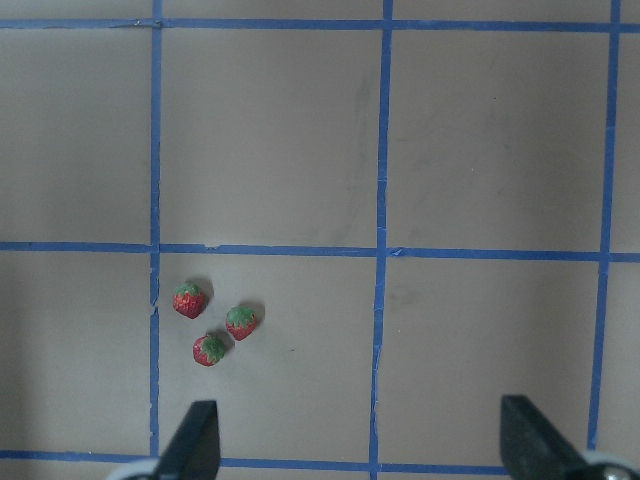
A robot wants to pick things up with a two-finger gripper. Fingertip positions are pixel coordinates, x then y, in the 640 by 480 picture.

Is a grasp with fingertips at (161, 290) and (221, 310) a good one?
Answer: Yes

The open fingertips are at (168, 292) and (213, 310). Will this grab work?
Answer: Yes

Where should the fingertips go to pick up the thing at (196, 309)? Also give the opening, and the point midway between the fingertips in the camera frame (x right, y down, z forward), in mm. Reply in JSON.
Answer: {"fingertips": [[177, 276], [206, 322]], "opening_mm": 58, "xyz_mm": [-138, 62, 496]}

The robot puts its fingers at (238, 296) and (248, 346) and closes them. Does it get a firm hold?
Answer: Yes

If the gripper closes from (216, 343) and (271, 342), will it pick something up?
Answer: No

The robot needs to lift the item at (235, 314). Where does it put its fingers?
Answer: [[223, 305], [261, 335]]

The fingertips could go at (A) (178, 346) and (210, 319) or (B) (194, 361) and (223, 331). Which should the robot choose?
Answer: B

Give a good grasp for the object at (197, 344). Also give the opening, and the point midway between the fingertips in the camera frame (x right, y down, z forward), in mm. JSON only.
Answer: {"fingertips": [[192, 331], [229, 364]], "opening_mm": 53, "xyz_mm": [-118, 114, 498]}

